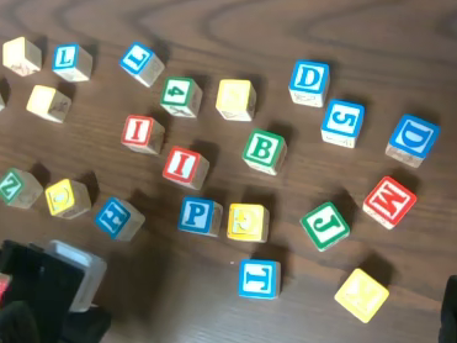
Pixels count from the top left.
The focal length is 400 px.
the yellow cube at (361, 295) est. width (centimetres): 3.1
depth reading for the block at (416, 133) (centimetres): 32.1
